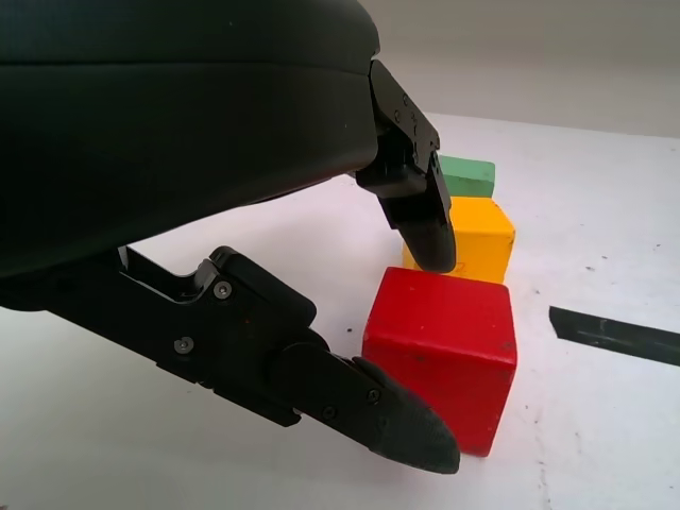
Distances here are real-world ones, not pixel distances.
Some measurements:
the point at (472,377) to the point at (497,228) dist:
0.090 m
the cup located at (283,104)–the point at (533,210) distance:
not in this picture
